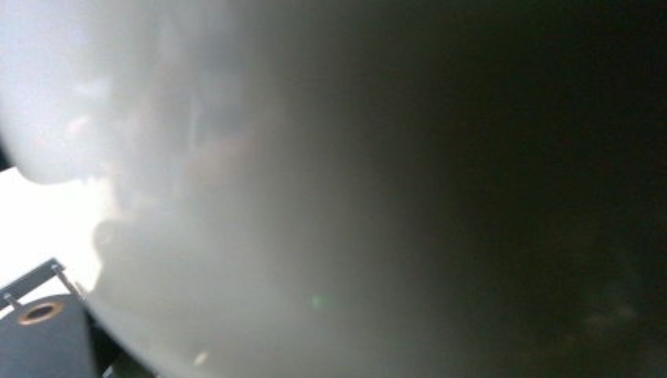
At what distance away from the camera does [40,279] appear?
168 mm

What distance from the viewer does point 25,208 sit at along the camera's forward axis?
0.380 meters

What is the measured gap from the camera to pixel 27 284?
0.537ft
